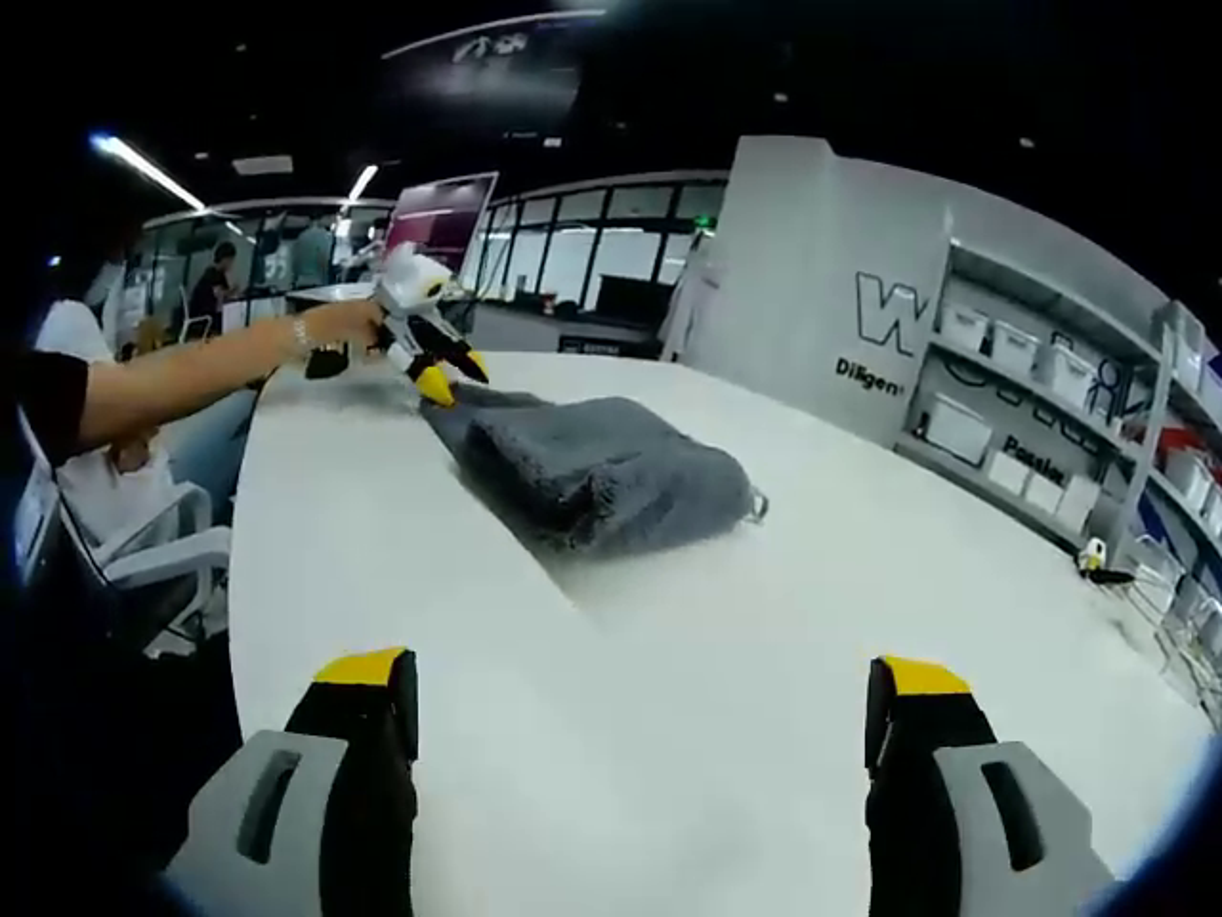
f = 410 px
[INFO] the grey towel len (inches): 9.8
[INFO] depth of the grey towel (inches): 9.2
